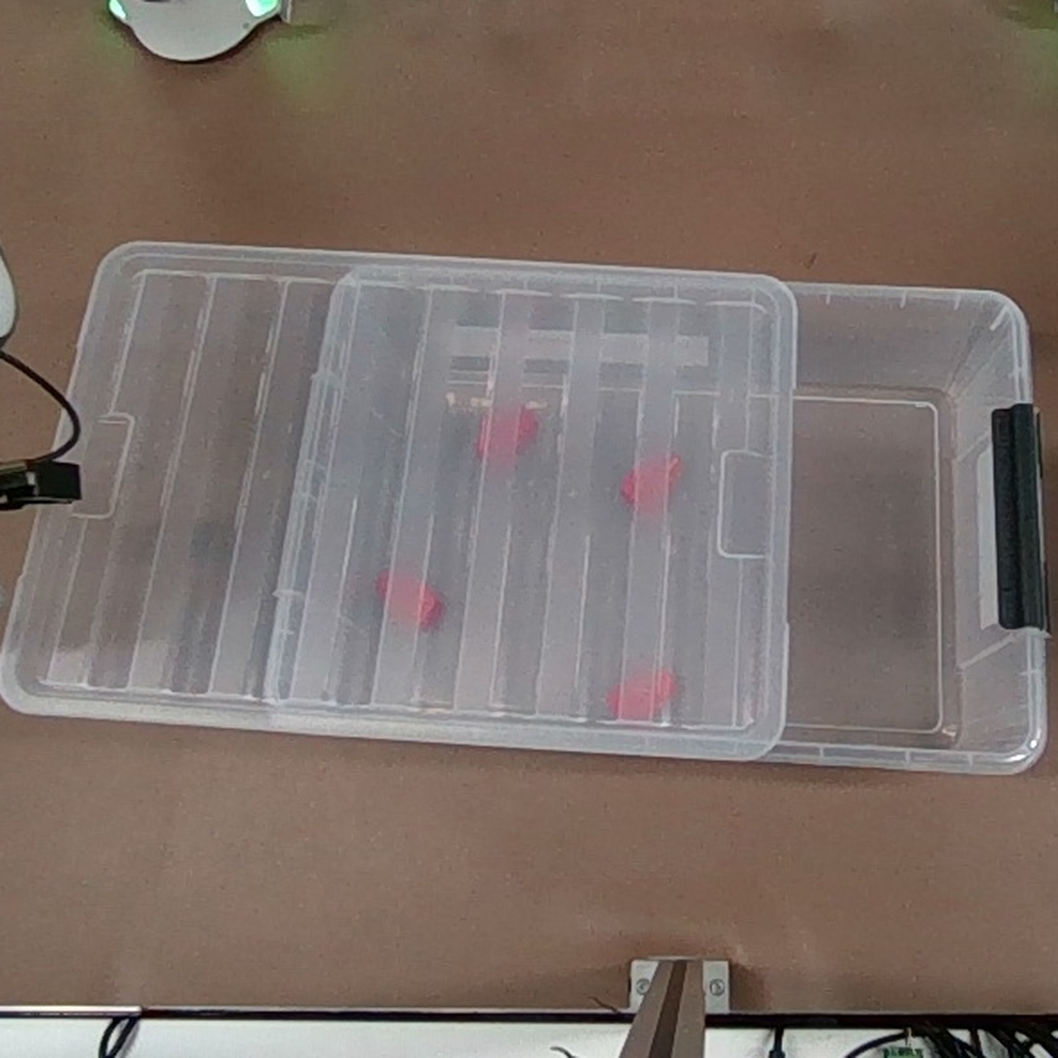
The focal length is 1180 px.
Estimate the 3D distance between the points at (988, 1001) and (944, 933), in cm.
6.2
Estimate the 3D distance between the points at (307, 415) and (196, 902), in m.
0.427
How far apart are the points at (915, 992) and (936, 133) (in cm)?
82.7
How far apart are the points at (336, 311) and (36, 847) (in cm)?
53.3
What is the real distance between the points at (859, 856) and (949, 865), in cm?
7.5
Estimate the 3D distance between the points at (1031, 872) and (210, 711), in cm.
67.5
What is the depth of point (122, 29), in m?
1.308
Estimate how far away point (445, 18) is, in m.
1.321
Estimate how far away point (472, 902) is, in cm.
99.5
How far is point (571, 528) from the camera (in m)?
0.913
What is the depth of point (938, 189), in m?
1.232
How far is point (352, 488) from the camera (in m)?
0.928
